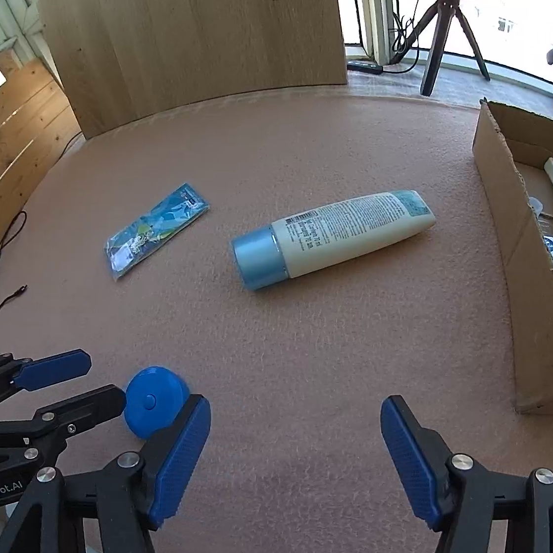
Prompt: To end up at the round blue disc @ (156, 392), should the white lotion bottle @ (332, 234) be nudged left or right?
Response: Left.

Prompt: Is the blue cap @ (258, 254) too big across to fit between gripper fingers set to 6 cm?
Response: No.

Prompt: one word, left or right: which side of the white lotion bottle @ (332, 234) is the blue packet @ (150, 231) on in the picture?
Response: Left.

Prompt: Which way along the image's horizontal axis does the blue cap @ (258, 254) need to go to meet the cardboard box @ (514, 140)? Reply with left or right.
Response: Right.

Prompt: For moving the cardboard box @ (514, 140) to the round blue disc @ (156, 392), state the direction in the image: up or down.
Response: Down.

Prompt: For moving the white lotion bottle @ (332, 234) to the cardboard box @ (514, 140), state the direction in the image: up or down.
Response: Up.

